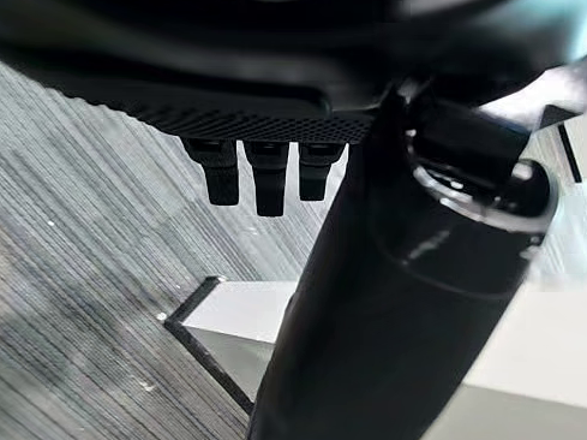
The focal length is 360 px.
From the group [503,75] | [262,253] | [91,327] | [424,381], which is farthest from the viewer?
[262,253]

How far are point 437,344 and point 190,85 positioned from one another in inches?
3.00

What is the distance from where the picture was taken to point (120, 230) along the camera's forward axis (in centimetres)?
65.6

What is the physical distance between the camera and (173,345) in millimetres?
683

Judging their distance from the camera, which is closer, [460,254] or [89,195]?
[460,254]

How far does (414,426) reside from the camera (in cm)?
9.8

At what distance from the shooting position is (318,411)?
106 mm

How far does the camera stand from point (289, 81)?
0.062 m

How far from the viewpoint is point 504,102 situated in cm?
6.4

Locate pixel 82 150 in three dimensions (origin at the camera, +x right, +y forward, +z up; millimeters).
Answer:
(-356, 633, 117)

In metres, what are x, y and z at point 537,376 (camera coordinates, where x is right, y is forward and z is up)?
(0.158, 0.231, -0.102)

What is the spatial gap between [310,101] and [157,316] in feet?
2.242

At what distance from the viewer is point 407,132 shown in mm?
71

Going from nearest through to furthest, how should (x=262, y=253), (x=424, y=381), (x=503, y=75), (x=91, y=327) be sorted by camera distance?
(x=503, y=75), (x=424, y=381), (x=91, y=327), (x=262, y=253)

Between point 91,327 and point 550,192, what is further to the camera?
point 91,327

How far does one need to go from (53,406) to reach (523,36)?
2.373ft

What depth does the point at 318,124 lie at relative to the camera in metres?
0.080

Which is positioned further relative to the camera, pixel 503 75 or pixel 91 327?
pixel 91 327

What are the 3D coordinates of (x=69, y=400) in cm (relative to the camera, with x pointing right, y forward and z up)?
(-34.5, 58.7, -27.8)

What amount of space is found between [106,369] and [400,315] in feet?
2.198

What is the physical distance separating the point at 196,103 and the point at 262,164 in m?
0.074

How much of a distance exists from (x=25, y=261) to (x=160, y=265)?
0.642 feet

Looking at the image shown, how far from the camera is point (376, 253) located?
0.081 meters
